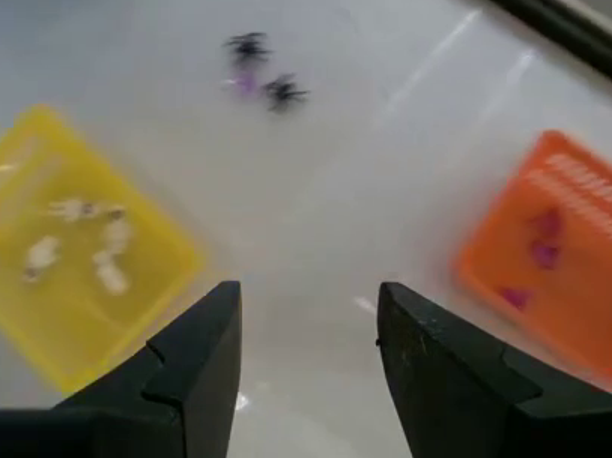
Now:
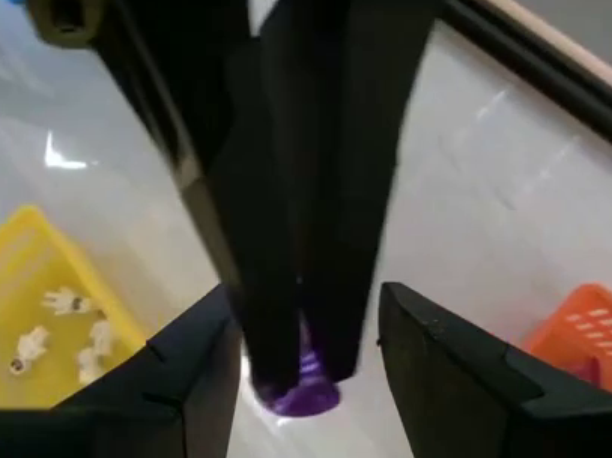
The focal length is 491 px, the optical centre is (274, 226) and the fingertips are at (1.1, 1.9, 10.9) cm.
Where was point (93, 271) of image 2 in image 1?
[109, 165]
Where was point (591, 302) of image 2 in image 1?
[552, 148]
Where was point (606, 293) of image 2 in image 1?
[565, 138]
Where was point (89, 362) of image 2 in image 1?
[105, 262]
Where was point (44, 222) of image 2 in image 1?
[56, 121]
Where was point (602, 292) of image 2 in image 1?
[561, 137]
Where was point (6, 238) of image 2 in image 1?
[17, 137]
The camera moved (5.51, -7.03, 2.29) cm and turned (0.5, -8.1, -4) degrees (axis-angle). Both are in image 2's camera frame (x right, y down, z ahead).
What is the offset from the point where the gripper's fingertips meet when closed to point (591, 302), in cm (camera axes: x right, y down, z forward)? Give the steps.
Same point in image 1: (552, 148)
Lens distortion: small
With the camera's turn undone = (552, 148) rotated by (-0.5, 8.1, 4) degrees = (657, 169)
Shift in y = 169 - 302 = -133 px
Pixels from centre = 169 - 226 = -57 px
Depth = (focal length * move down - pixels from centre * move ahead) / shift = (491 * (-7.03) - (-57) * 2.29) / (-133) = (-3451.73 - (-130.53)) / (-133) = -3321.2 / (-133) = 25.0 cm
Right of the camera ~ 16.3 cm
Down from the camera ~ 3.9 cm
From the fingertips = (right, down, depth) - fingertips = (16.3, 3.9, 25.0) - (1.1, 1.9, 10.9) = (15.2, 2.0, 14.1) cm
Between the fingers? no
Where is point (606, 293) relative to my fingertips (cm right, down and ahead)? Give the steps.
Same point in image 1: (565, 138)
Lens distortion: small
With the camera's turn undone = (565, 138) rotated by (-0.5, 8.1, 4) degrees = (674, 159)
Shift in y = 159 - 293 = -134 px
Pixels from centre = 159 - 226 = -67 px
Depth = (focal length * move down - pixels from centre * move ahead) / shift = (491 * (-7.03) - (-67) * 2.29) / (-134) = (-3451.73 - (-153.43)) / (-134) = -3298.3 / (-134) = 24.6 cm
Right of the camera ~ 16.9 cm
Down from the camera ~ 3.4 cm
From the fingertips = (right, down, depth) - fingertips = (16.9, 3.4, 24.6) - (1.1, 1.9, 10.9) = (15.8, 1.5, 13.7) cm
Between the fingers? no
